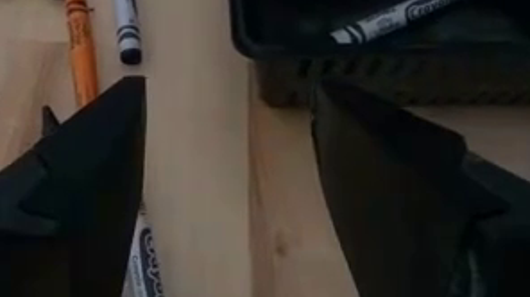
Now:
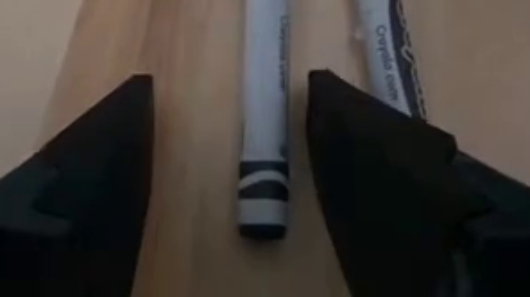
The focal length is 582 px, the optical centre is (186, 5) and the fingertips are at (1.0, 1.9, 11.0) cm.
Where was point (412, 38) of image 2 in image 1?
[163, 259]
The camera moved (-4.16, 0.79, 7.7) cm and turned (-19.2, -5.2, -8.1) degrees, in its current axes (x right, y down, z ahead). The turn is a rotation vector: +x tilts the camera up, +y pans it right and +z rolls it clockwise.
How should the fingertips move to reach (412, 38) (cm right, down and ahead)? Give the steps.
In image 1: (163, 259)
Lens distortion: small
With the camera's turn undone = (163, 259) rotated by (19.2, 5.2, 8.1) degrees = (196, 48)
Parallax in x = 196 - 412 = -216 px
Pixels from centre = 196 - 186 = 10 px
Depth = (focal length * move right - pixels from centre * move ahead) / parallax = (582 * (-4.16) - 10 * 7.7) / (-216) = (-2421.12 - 77) / (-216) = -2498.12 / (-216) = 11.6 cm
Right of the camera = (x - centre x) * depth / focal length = (412 - 186) * 11.6 / 582 = 4.5 cm
Down from the camera = (y - centre y) * depth / focal length = (38 - 5) * 11.6 / 582 = 0.7 cm
From the fingertips = (right, down, depth) - fingertips = (4.5, 0.7, 11.6) - (1.0, 1.9, 11.0) = (3.5, -1.2, 0.6) cm
If I closed now, would that point be between the fingertips? maybe
